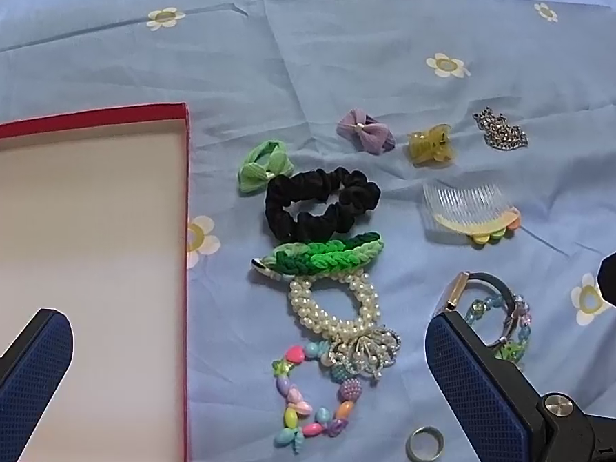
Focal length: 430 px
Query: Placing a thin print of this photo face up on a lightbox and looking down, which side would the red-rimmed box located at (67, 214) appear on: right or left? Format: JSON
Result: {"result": "left"}
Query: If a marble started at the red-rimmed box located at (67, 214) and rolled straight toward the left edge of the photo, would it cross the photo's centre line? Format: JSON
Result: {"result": "no"}
